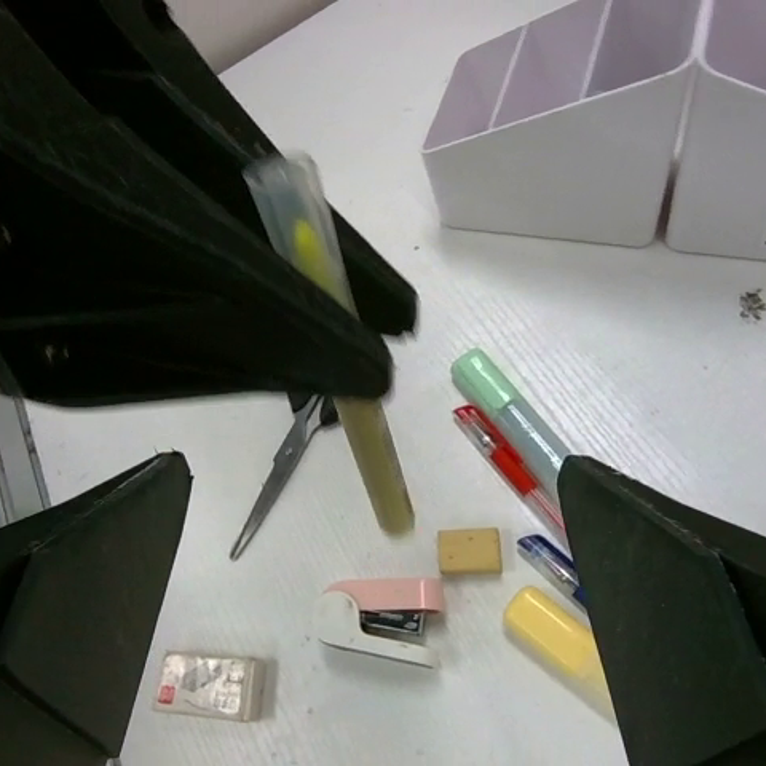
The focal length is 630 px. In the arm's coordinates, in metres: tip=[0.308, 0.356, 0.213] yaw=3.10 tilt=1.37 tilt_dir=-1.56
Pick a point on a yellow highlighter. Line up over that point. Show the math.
Yellow highlighter: pixel (284, 184)
Going straight down, the gripper lands at: (393, 501)
Error right in the image ~ -0.003 m
Error up in the image ~ 0.037 m
Image right, in the arm's axes = (cos(yaw), sin(yaw)) = (cos(3.10), sin(3.10)) = (-0.999, 0.042)
Image up, in the arm's axes = (-sin(yaw), cos(yaw)) = (-0.042, -0.999)
Move = error right * image right + error up * image up = -0.003 * (-0.999, 0.042) + 0.037 * (-0.042, -0.999) = (0.001, -0.037) m
Goal = tip + move = (0.308, 0.356) + (0.001, -0.037) = (0.309, 0.319) m
Distance to move = sqrt(0.001**2 + (-0.037)**2) = 0.037 m
Lined up before the move (within 0.02 m)? 0.037 >= 0.02, so no
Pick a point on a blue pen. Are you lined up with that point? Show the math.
Blue pen: pixel (551, 562)
Going straight down, the gripper lands at: (393, 501)
Error right in the image ~ 0.042 m
Error up in the image ~ 0.022 m (as if seen from straight overhead; perspective puts the point's pixel below the landing spot)
Image right, in the arm's axes = (cos(yaw), sin(yaw)) = (cos(3.10), sin(3.10)) = (-0.999, 0.042)
Image up, in the arm's axes = (-sin(yaw), cos(yaw)) = (-0.042, -0.999)
Move = error right * image right + error up * image up = 0.042 * (-0.999, 0.042) + 0.022 * (-0.042, -0.999) = (-0.043, -0.020) m
Goal = tip + move = (0.308, 0.356) + (-0.043, -0.020) = (0.265, 0.336) m
Distance to move = sqrt((-0.043)**2 + (-0.020)**2) = 0.047 m
Lined up (within 0.02 m)? 0.047 >= 0.02, so no
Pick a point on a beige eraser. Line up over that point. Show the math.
Beige eraser: pixel (468, 551)
Going straight down, the gripper lands at: (393, 501)
Error right in the image ~ 0.001 m
Error up in the image ~ 0.028 m (as if seen from straight overhead; perspective puts the point's pixel below the landing spot)
Image right, in the arm's axes = (cos(yaw), sin(yaw)) = (cos(3.10), sin(3.10)) = (-0.999, 0.042)
Image up, in the arm's axes = (-sin(yaw), cos(yaw)) = (-0.042, -0.999)
Move = error right * image right + error up * image up = 0.001 * (-0.999, 0.042) + 0.028 * (-0.042, -0.999) = (-0.002, -0.028) m
Goal = tip + move = (0.308, 0.356) + (-0.002, -0.028) = (0.306, 0.328) m
Distance to move = sqrt((-0.002)**2 + (-0.028)**2) = 0.028 m
Lined up before the move (within 0.02 m)? 0.028 >= 0.02, so no
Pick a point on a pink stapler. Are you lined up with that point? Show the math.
Pink stapler: pixel (363, 615)
Going straight down, the gripper lands at: (393, 501)
Error right in the image ~ -0.054 m
Error up in the image ~ -0.002 m
Image right, in the arm's axes = (cos(yaw), sin(yaw)) = (cos(3.10), sin(3.10)) = (-0.999, 0.042)
Image up, in the arm's axes = (-sin(yaw), cos(yaw)) = (-0.042, -0.999)
Move = error right * image right + error up * image up = -0.054 * (-0.999, 0.042) + (-0.002) * (-0.042, -0.999) = (0.054, 0.000) m
Goal = tip + move = (0.308, 0.356) + (0.054, 0.000) = (0.362, 0.356) m
Distance to move = sqrt(0.054**2 + 0.000**2) = 0.054 m
Lined up (within 0.02 m)? 0.054 >= 0.02, so no
